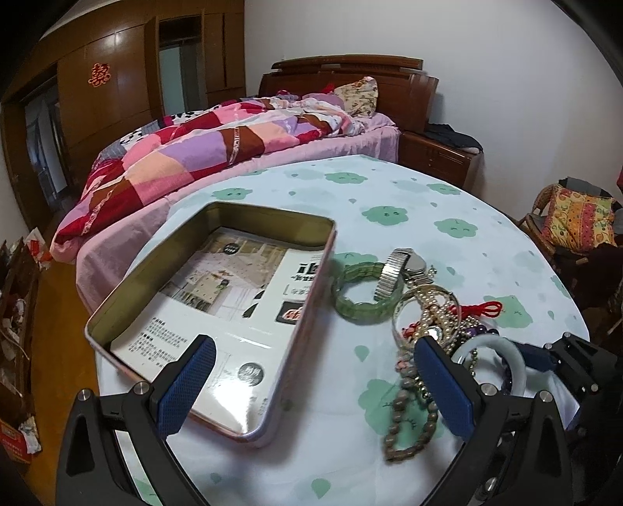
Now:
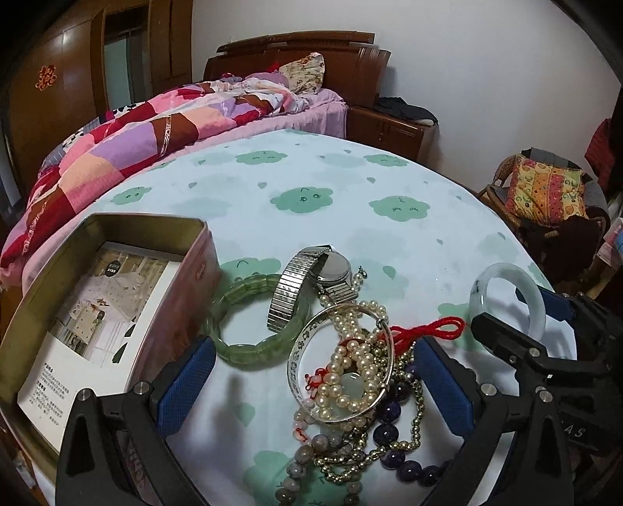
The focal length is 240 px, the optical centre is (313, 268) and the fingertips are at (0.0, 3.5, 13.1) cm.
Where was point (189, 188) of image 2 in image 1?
[289, 195]
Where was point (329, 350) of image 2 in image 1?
[416, 315]
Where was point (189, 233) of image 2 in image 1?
[305, 228]
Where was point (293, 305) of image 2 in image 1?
[395, 283]
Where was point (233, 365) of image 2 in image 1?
[350, 320]
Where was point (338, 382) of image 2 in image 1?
[427, 330]
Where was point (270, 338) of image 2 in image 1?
[383, 301]
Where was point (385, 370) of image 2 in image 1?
[454, 327]
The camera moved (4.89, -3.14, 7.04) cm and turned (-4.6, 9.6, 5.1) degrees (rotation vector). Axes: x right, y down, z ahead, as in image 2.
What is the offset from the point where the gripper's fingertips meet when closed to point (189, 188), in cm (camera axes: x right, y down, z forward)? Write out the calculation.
In image 1: (289, 195)
Lens distortion: too large to triangulate
Estimated depth: about 25.0 cm
Right of the camera: about -15.1 cm
Down from the camera: about -9.6 cm
From the fingertips = (right, down, depth) - fingertips = (-15.1, -9.6, 25.0) - (0.0, 3.5, 13.1) = (-15.1, -13.1, 11.9) cm
Would closing now pinch that exact spot? no
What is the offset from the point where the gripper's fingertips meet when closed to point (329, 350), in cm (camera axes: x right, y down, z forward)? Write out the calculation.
In image 1: (416, 315)
Lens distortion: small
Without the rotation = (416, 315) rotated by (4.6, -9.6, -5.1) degrees = (373, 286)
Disparity in y = 286 - 350 = -64 px
Pixels from centre = 286 - 268 = 18 px
Depth = (focal length * move down - pixels from centre * move ahead) / disparity = (240 * (-3.14) - 18 * 7.04) / (-64) = (-753.6 - 126.72) / (-64) = -880.32 / (-64) = 13.8 cm
Right of the camera: about 0.9 cm
Down from the camera: about 5.0 cm
From the fingertips = (right, down, depth) - fingertips = (0.9, 5.0, 13.8) - (0.0, 3.5, 13.1) = (0.9, 1.5, 0.7) cm
Would closing now pinch that exact spot? maybe
